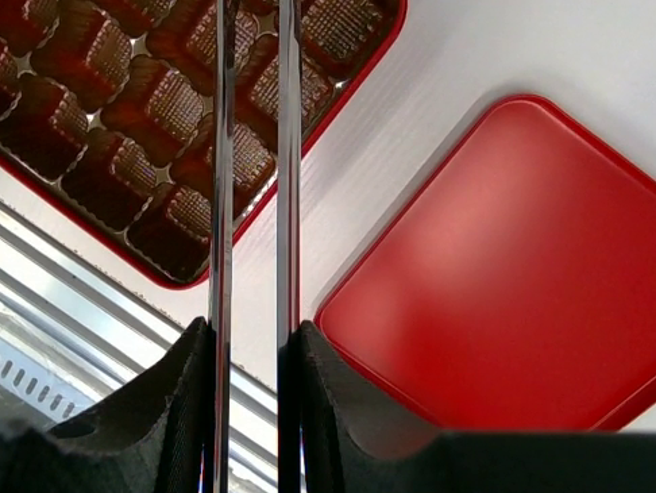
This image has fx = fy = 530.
1. How far away from the fingertips is the glossy round-cornered red lid? I need it in millimeters. Format: JSON
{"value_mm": 214}
